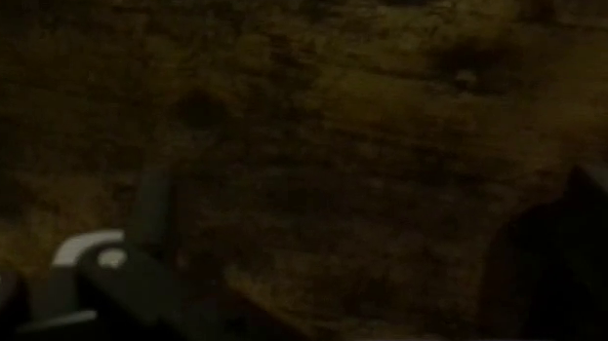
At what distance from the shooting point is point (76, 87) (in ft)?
1.485

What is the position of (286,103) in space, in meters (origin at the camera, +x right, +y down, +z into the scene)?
(-0.011, -0.042, 0.441)

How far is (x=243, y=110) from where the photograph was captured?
0.444 metres

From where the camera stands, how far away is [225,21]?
0.435 m

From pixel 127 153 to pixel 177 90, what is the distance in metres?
0.054

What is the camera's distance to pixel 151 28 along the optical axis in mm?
440

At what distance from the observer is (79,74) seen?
0.451m

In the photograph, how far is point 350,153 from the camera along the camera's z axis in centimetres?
44.3

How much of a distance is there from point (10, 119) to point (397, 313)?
0.924 feet

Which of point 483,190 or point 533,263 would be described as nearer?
point 533,263

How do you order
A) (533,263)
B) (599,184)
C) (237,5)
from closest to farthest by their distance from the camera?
(599,184), (533,263), (237,5)

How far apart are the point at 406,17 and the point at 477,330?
198 mm

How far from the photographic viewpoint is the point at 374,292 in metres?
0.460

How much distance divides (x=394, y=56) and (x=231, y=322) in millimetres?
352

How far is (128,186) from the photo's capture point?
46.2 cm

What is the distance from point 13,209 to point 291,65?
214 millimetres

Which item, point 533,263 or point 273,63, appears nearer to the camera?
point 533,263

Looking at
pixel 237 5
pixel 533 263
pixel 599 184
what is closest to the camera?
pixel 599 184

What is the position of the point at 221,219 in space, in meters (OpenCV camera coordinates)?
(-0.054, 0.032, 0.460)

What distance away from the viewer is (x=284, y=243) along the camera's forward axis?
0.459 metres

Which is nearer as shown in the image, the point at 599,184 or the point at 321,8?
the point at 599,184

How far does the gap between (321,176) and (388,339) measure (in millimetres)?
112

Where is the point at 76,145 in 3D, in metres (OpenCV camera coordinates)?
(-0.150, -0.016, 0.460)
